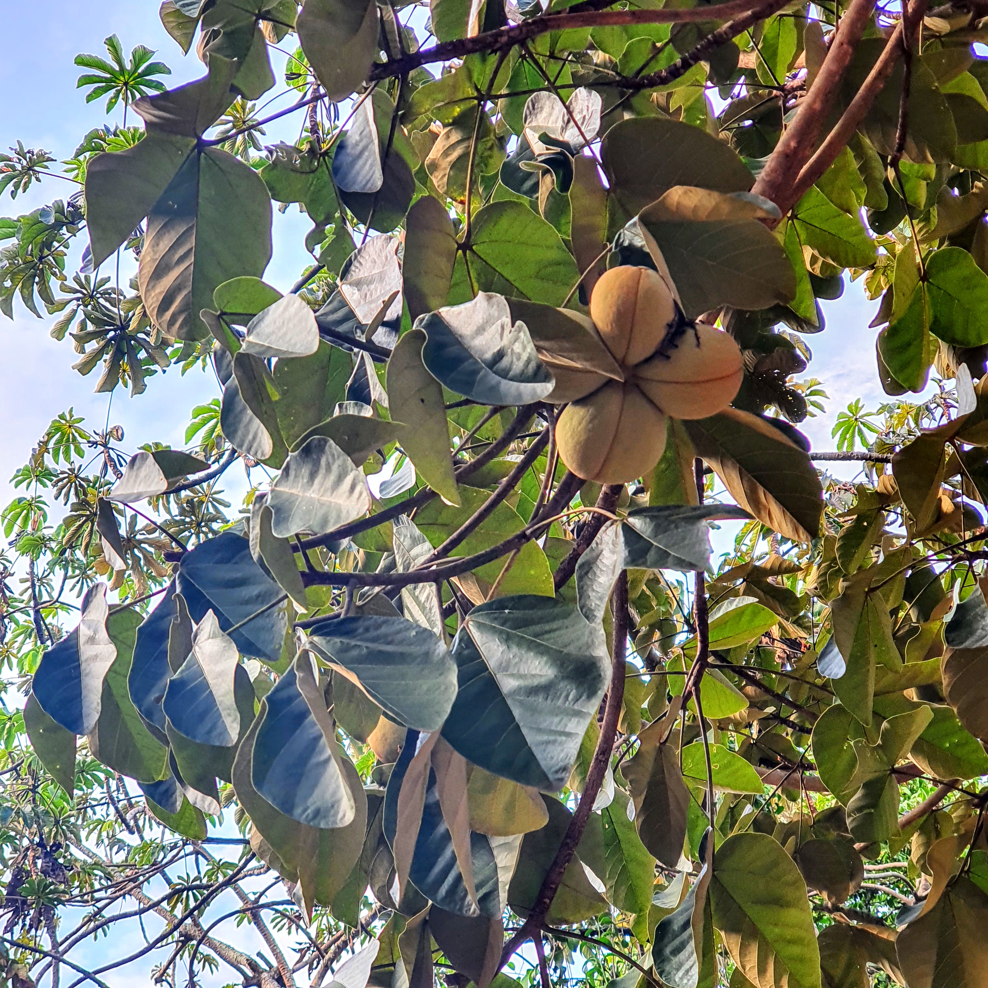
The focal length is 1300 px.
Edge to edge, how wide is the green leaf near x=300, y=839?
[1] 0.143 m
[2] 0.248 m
[1] 0.143 m
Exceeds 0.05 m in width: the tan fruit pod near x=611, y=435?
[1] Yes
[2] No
[1] Yes
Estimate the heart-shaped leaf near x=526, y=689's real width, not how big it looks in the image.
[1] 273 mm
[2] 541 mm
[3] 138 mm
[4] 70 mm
[3] 138 mm
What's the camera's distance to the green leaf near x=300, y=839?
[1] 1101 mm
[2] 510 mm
[1] 1101 mm
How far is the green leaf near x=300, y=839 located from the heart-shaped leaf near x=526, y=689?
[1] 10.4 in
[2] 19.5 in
[1] 10.4 in
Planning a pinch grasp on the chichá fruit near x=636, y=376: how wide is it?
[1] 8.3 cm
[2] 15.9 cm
[2] 15.9 cm
